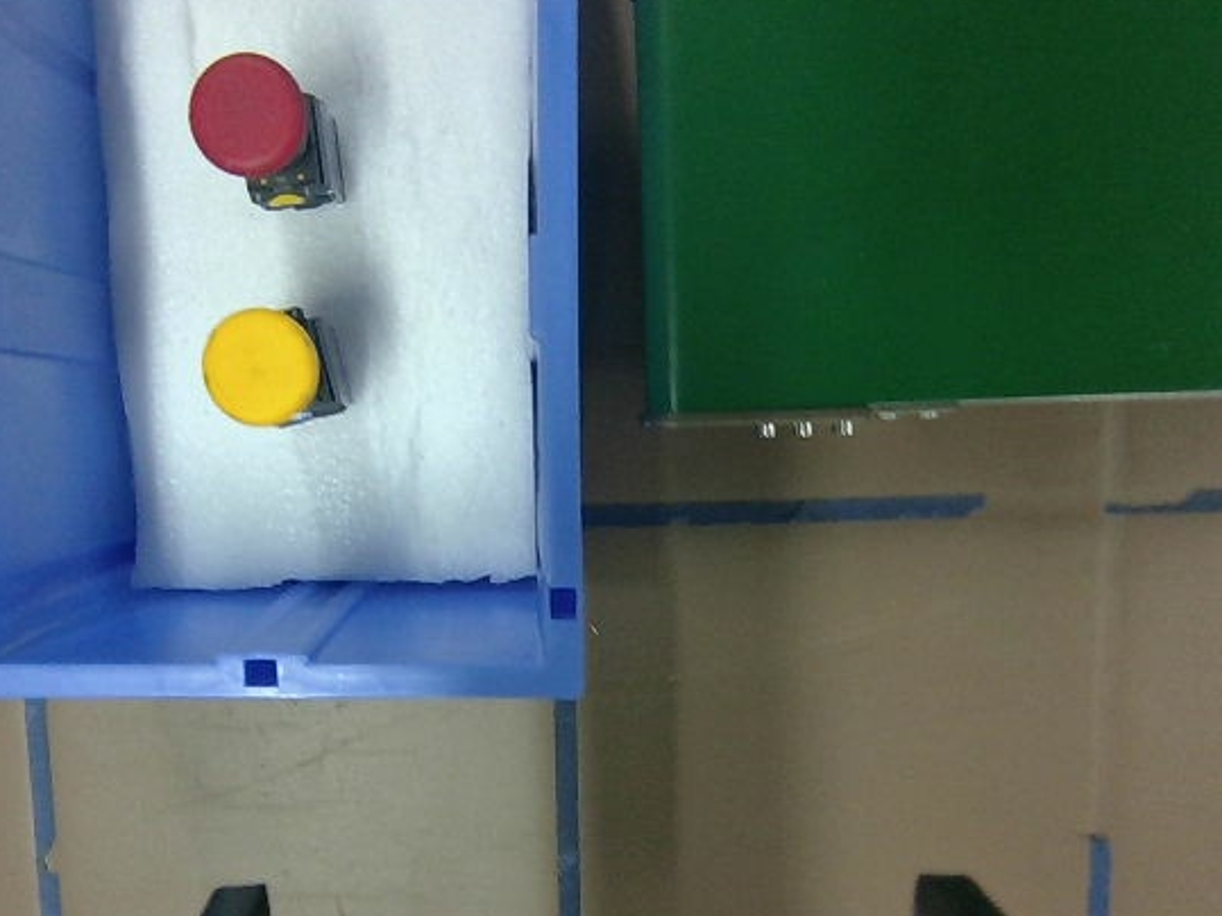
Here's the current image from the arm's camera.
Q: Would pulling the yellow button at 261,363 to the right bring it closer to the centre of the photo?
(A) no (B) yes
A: (B)
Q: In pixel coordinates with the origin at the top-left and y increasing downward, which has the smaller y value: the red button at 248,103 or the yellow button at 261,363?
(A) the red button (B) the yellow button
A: (A)
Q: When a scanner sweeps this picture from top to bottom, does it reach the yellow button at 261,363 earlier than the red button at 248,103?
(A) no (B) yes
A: (A)
